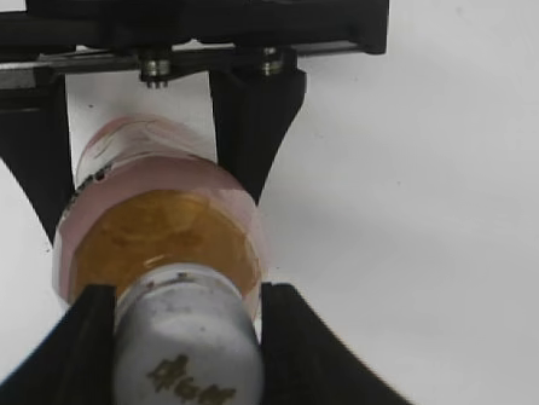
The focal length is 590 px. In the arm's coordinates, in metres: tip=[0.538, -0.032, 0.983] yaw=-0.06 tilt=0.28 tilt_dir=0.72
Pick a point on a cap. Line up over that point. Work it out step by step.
Cap: pixel (190, 375)
Where the gripper would land: (190, 330)
Gap right in the image ~ -0.004 m
Gap up in the image ~ 0.001 m
Image right, in the arm's axes = (cos(yaw), sin(yaw)) = (cos(-0.06), sin(-0.06)) = (0.998, -0.060)
Image up, in the arm's axes = (-sin(yaw), cos(yaw)) = (0.060, 0.998)
Move = gap right * image right + gap up * image up = -0.004 * (0.998, -0.060) + 0.001 * (0.060, 0.998) = (-0.004, 0.001) m
Goal = tip + move = (0.538, -0.032) + (-0.004, 0.001) = (0.534, -0.031) m
Length of the move = sqrt((-0.004)**2 + 0.001**2) = 0.004 m
Already lined up (within 0.02 m)? 0.004 < 0.02, so yes
